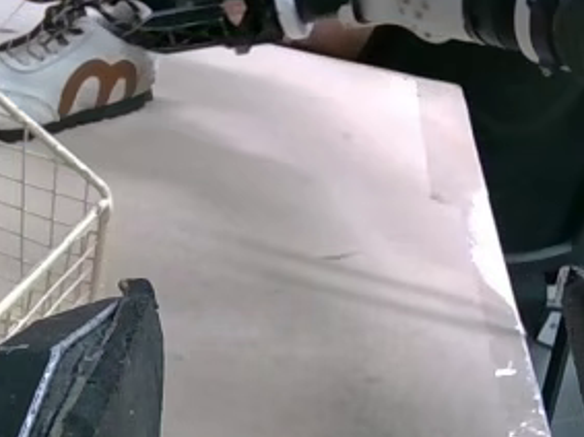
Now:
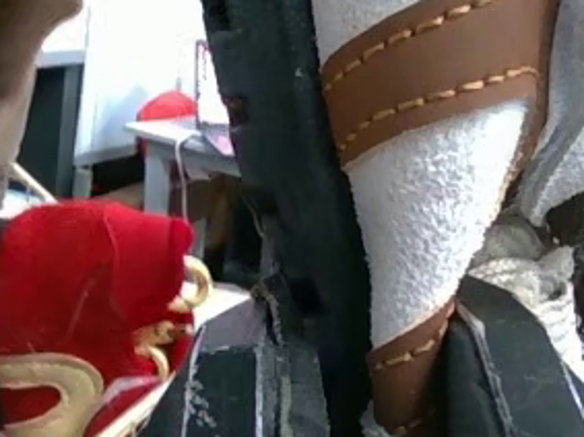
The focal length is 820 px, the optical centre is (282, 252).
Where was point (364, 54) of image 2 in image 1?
moved
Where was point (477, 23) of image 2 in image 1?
out of view
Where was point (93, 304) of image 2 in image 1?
out of view
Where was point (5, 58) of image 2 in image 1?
out of view
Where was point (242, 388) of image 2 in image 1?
on the gripper
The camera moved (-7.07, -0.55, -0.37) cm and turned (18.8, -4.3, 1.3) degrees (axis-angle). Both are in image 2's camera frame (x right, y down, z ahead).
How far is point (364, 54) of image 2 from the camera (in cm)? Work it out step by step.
In image 1: it moved, so can't triangulate
Estimated depth ≈ 7.3 cm
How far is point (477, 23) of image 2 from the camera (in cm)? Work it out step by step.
In image 1: out of view, so can't triangulate
Estimated depth ≈ 7.2 cm
